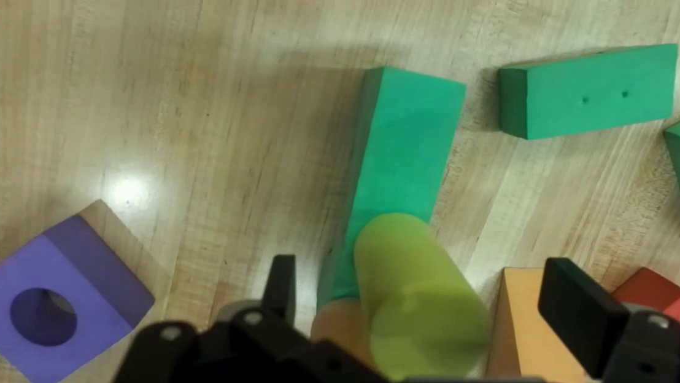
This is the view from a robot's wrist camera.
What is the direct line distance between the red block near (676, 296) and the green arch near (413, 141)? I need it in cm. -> roughly 20.0 centimetres
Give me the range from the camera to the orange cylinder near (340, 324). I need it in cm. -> roughly 19.3 centimetres
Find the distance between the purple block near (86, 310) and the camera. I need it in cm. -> roughly 25.7 centimetres
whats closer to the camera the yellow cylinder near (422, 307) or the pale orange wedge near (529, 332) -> the yellow cylinder
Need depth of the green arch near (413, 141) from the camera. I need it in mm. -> roughly 197 millimetres
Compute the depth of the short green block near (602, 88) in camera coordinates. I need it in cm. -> roughly 23.0 centimetres
